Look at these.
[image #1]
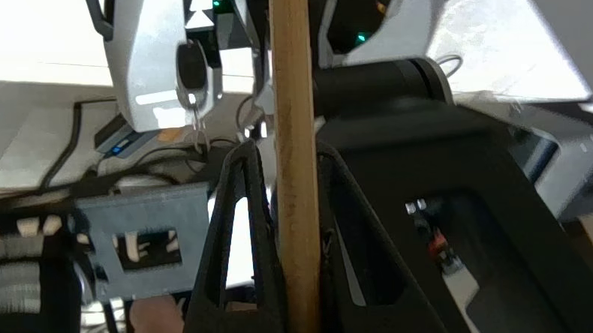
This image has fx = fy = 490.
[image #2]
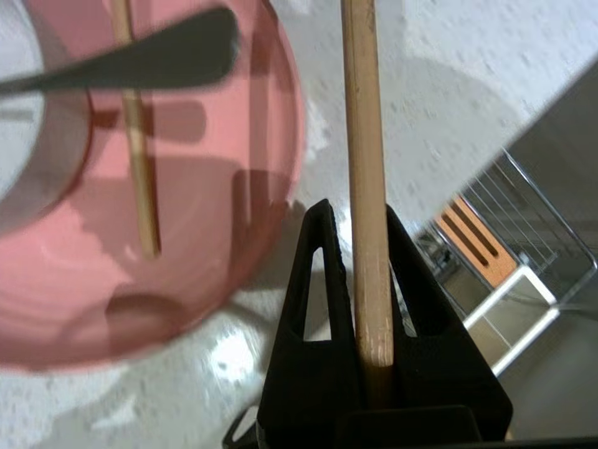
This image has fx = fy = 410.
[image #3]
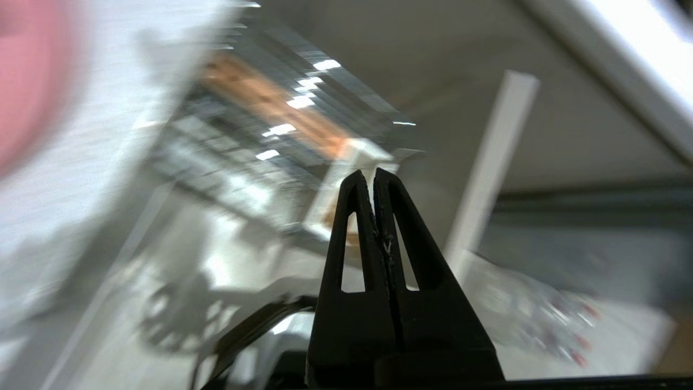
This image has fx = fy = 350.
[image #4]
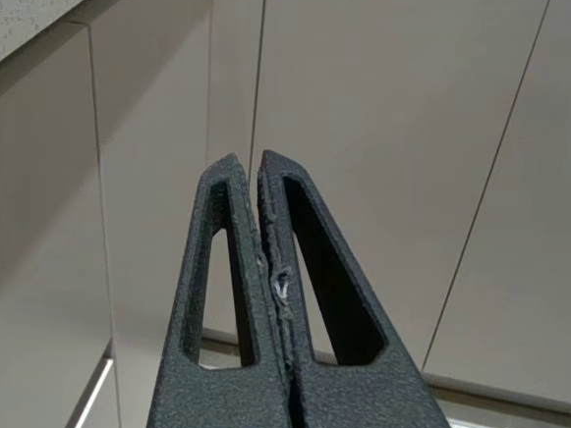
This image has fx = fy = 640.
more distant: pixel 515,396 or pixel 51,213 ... pixel 515,396
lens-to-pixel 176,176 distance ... 71.6 cm
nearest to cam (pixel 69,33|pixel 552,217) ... pixel 69,33
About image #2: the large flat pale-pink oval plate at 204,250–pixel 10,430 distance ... 13.5 cm
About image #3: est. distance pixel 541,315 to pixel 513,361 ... 19.7 cm
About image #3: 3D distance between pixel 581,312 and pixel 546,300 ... 14.6 cm
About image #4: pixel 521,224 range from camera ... 89.8 cm
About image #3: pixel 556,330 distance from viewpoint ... 129.0 cm
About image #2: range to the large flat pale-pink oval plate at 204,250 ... 18.4 cm
